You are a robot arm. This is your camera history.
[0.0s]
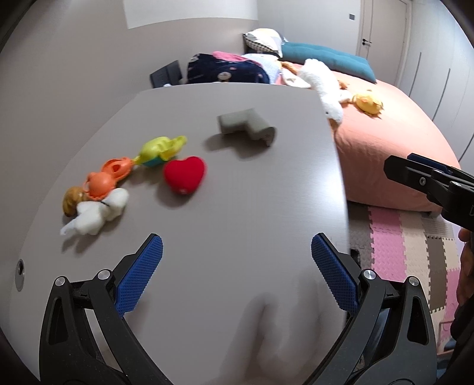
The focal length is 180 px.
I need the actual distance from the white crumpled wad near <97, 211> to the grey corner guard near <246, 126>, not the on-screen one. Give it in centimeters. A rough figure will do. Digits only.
21
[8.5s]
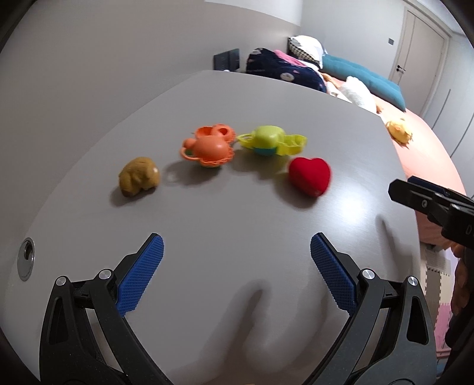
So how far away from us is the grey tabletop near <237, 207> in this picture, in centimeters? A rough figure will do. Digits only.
17
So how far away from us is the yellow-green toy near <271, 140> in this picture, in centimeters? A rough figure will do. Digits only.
18
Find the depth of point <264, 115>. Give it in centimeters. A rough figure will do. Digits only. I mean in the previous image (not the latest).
29
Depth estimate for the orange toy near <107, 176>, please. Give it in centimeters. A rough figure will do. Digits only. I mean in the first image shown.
19
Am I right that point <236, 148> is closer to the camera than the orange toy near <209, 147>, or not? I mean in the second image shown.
No
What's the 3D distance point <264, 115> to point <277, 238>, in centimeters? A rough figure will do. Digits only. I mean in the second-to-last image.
21
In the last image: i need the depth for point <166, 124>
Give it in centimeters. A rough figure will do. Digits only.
25
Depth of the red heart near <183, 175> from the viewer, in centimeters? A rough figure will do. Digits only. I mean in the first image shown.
18
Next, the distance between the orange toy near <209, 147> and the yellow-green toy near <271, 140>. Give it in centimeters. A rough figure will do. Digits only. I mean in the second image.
6
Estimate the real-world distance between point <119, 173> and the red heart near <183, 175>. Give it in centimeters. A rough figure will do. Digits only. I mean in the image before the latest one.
10
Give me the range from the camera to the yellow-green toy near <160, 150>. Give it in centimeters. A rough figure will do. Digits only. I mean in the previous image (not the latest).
21
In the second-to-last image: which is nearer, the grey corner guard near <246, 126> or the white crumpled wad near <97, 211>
white crumpled wad
